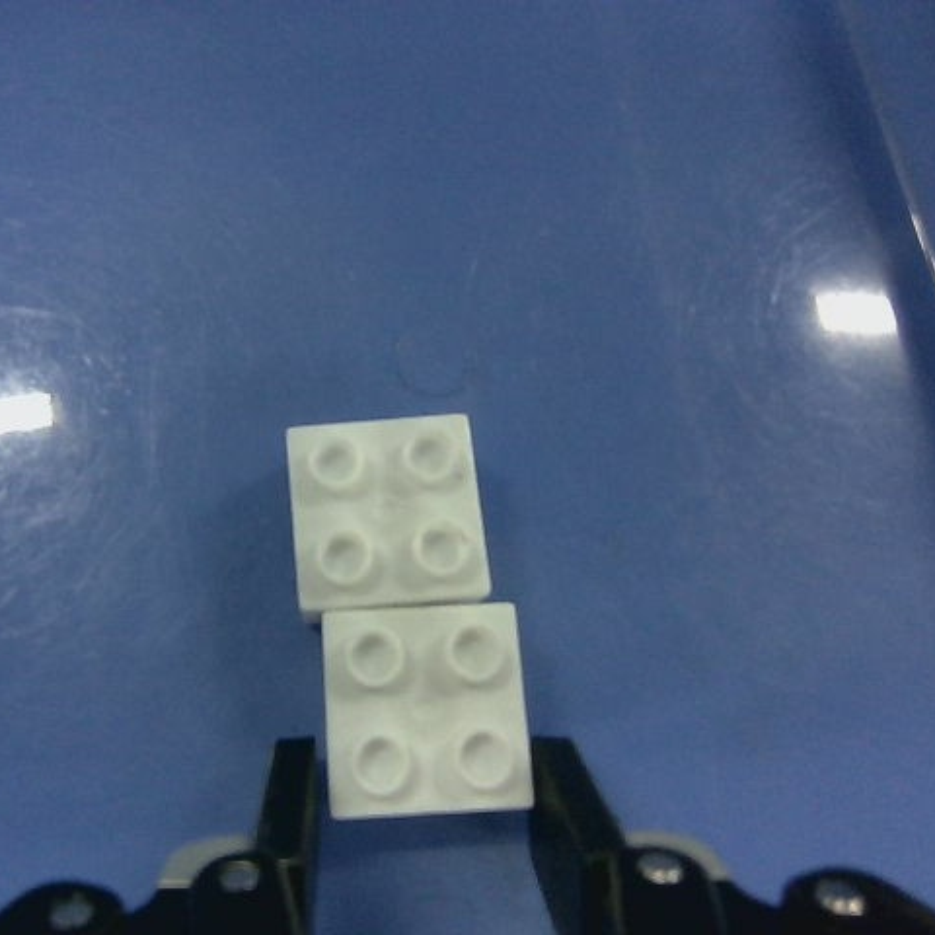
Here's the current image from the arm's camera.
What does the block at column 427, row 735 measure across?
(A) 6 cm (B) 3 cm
B
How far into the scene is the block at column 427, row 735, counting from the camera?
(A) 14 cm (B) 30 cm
A
